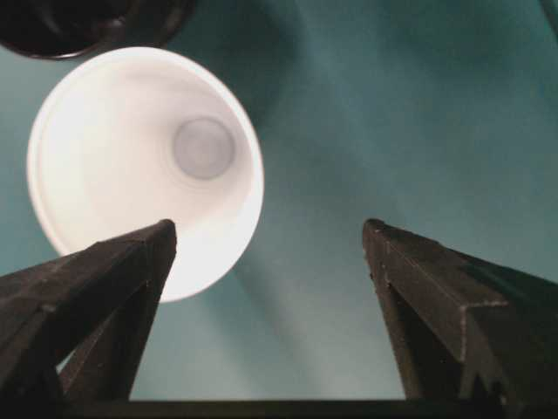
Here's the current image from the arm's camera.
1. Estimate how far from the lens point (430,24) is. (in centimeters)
~22 cm
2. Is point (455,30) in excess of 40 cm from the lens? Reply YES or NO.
NO
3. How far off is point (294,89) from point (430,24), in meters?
~0.06 m
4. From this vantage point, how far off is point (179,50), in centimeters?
~23 cm
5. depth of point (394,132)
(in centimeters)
~23 cm
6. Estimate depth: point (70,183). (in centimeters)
~20 cm
